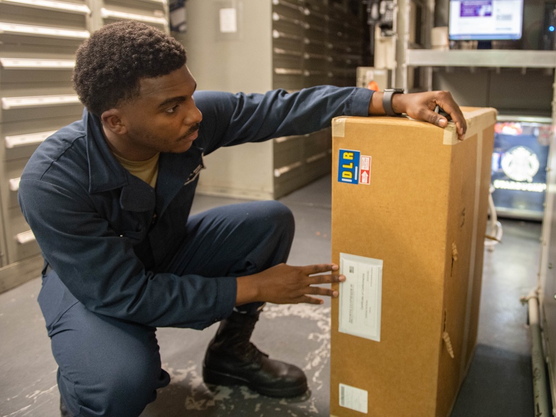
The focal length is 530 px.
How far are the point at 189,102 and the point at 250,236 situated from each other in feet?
1.43

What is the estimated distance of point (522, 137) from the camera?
275cm

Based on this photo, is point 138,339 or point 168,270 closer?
point 138,339

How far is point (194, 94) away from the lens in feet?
4.43

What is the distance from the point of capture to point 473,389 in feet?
4.66

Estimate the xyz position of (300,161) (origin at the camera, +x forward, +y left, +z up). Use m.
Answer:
(3.74, -0.16, 0.33)

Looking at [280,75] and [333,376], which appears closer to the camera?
[333,376]

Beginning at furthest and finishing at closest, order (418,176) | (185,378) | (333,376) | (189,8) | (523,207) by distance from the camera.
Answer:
1. (189,8)
2. (523,207)
3. (185,378)
4. (333,376)
5. (418,176)

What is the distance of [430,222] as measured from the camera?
3.39ft

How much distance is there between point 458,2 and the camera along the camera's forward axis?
2.75 m

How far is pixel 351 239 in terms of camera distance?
1133mm

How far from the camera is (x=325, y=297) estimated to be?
6.74 ft

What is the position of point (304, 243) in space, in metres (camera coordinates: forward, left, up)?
(2.58, -0.13, -0.17)

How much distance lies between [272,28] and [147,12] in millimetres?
806

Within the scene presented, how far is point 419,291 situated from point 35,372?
1.12m

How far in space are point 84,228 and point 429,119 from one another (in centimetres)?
72

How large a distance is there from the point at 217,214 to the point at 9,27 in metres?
1.14

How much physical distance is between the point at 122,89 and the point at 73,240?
0.31 metres

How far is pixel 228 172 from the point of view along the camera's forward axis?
3477 mm

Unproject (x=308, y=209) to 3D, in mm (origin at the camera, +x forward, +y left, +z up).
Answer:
(3216, -186, -4)

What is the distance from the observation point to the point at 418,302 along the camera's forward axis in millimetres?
1090

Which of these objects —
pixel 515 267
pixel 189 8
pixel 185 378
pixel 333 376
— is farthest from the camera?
pixel 189 8

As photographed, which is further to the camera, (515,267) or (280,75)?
(280,75)
